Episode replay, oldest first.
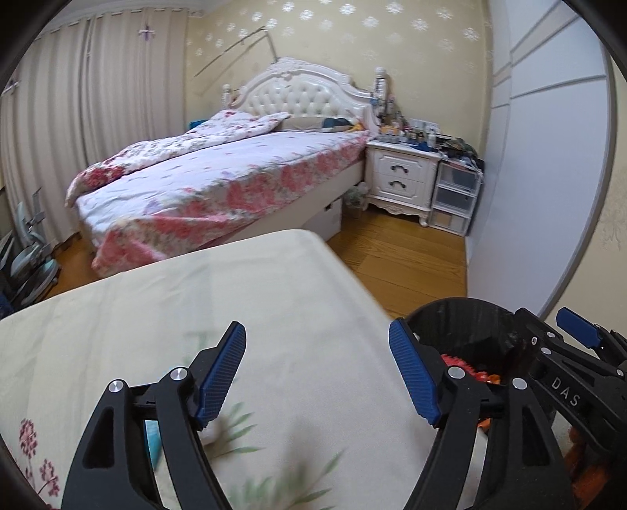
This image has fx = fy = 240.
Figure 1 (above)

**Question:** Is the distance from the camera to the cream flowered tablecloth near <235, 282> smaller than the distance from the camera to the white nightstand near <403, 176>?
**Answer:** Yes.

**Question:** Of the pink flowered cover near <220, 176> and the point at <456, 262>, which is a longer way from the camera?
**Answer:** The point at <456, 262>.

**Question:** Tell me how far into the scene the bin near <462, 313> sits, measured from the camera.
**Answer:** 31 cm.

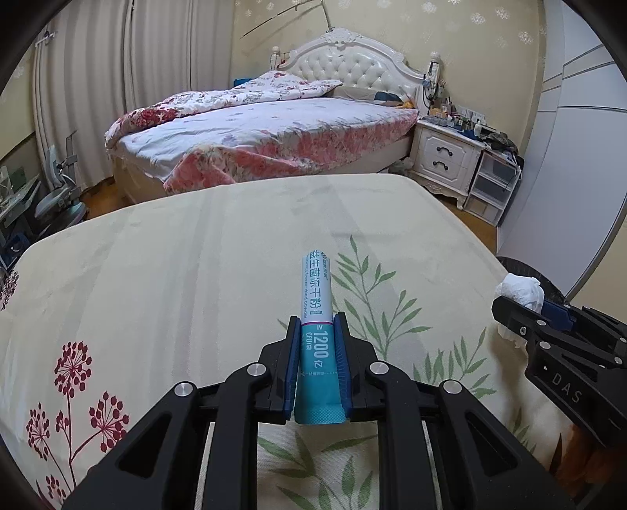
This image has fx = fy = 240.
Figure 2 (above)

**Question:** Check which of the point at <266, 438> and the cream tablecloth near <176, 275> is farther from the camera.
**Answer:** The cream tablecloth near <176, 275>.

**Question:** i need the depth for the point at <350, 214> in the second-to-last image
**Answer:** 171 cm.

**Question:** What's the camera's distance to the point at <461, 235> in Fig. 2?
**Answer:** 25 cm.

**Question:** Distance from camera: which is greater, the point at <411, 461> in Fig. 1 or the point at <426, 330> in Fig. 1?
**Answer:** The point at <426, 330> in Fig. 1.

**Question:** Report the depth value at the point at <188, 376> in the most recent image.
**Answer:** 12 cm.

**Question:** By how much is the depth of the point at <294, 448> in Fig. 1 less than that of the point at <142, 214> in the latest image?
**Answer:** 13 cm.

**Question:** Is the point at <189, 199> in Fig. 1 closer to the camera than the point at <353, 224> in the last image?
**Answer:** No.

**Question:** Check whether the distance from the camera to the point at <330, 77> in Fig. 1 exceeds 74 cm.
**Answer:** Yes.

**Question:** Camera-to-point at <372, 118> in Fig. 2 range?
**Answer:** 101 cm.

